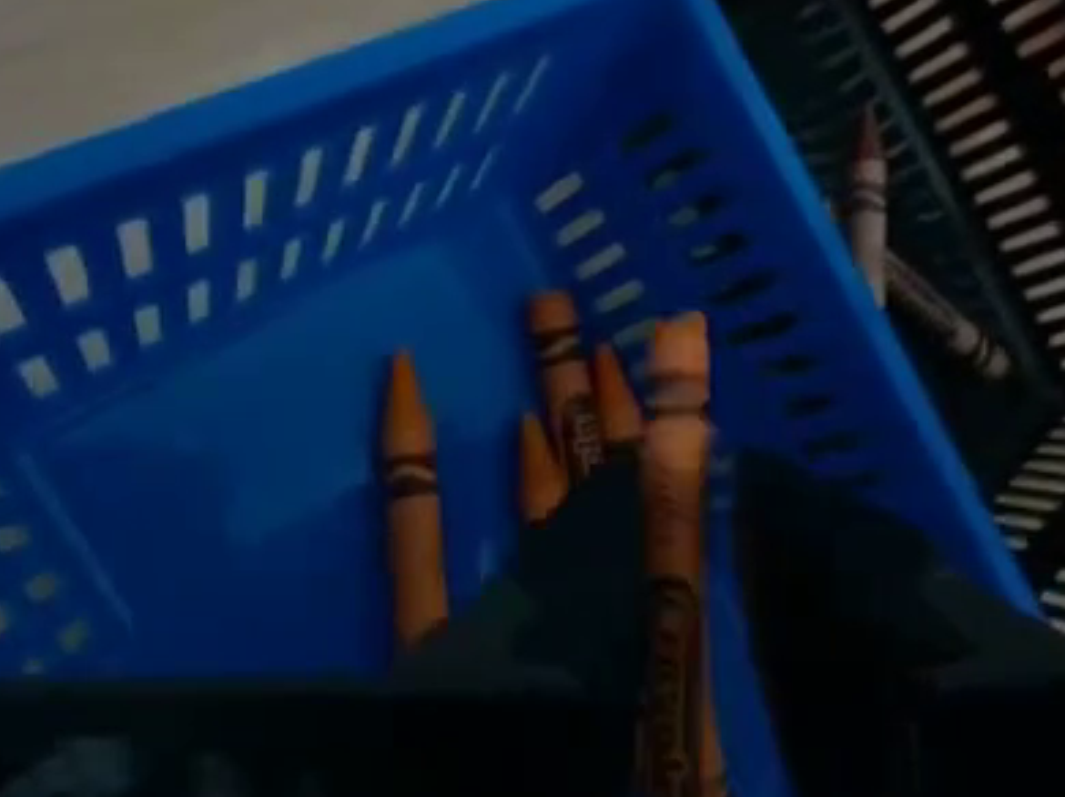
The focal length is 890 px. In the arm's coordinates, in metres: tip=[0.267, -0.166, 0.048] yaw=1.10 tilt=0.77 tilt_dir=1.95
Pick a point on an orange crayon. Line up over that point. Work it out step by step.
Orange crayon: at (408, 432)
Spot straight below the gripper: (501, 493)
Offset right in the picture ≈ -0.020 m
Offset up in the picture ≈ 0.010 m
Picture right, in the arm's axes = (cos(yaw), sin(yaw)) = (cos(1.10), sin(1.10)) = (0.454, 0.891)
Picture up, in the arm's axes = (-sin(yaw), cos(yaw)) = (-0.891, 0.454)
Move = offset right · picture right + offset up · picture up = -0.020 · (0.454, 0.891) + 0.010 · (-0.891, 0.454) = (-0.018, -0.013) m
Target = tip + move = (0.267, -0.166) + (-0.018, -0.013) = (0.249, -0.179) m
Distance to move = √((-0.018)² + (-0.013)²) = 0.022 m
Already lined up (within 0.02 m)? 0.022 ≥ 0.02, so no
